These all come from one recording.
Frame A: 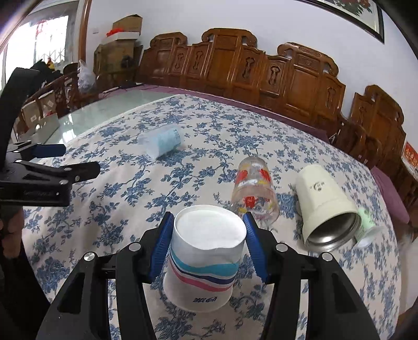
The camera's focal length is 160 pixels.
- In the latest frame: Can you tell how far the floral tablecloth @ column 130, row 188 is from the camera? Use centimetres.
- 24.3 centimeters
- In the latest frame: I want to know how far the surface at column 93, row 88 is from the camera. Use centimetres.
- 122.4 centimeters
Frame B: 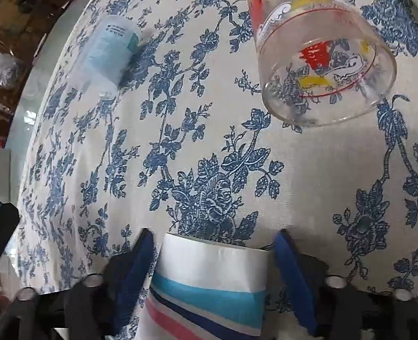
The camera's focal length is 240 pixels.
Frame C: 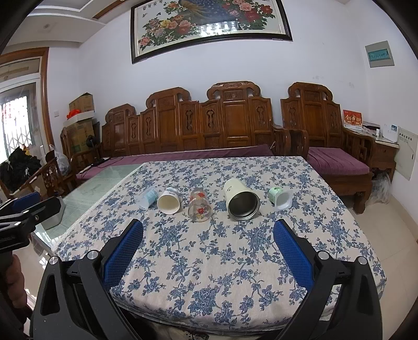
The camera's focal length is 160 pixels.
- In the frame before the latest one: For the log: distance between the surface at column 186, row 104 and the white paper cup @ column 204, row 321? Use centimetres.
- 14.7 centimeters
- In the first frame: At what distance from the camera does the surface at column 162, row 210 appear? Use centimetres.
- 22.1 centimeters
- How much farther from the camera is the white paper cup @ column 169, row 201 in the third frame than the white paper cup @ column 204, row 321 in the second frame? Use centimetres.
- 40.4 centimeters
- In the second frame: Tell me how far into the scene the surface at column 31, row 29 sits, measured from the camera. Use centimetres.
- 111.1 centimeters
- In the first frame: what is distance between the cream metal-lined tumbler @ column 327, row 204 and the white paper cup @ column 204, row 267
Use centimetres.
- 17.0 centimeters
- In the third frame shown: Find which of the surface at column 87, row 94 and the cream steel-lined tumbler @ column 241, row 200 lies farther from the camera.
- the surface at column 87, row 94
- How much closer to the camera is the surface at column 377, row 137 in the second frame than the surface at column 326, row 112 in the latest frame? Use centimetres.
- 109.5 centimeters
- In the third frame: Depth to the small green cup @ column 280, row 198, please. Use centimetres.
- 43.4 centimeters
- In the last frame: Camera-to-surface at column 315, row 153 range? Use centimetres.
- 108.0 centimeters
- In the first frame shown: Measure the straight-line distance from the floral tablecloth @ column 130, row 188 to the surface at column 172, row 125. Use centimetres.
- 15.1 centimeters
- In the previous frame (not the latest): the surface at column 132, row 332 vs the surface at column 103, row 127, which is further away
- the surface at column 103, row 127
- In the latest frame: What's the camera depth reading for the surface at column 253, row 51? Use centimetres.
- 121.1 centimeters
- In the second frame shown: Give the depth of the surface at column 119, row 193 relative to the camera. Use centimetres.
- 19.7 centimeters
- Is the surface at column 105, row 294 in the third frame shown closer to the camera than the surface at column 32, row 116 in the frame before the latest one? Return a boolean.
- true
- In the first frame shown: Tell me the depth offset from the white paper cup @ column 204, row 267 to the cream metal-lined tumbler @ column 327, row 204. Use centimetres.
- 7.1 centimeters
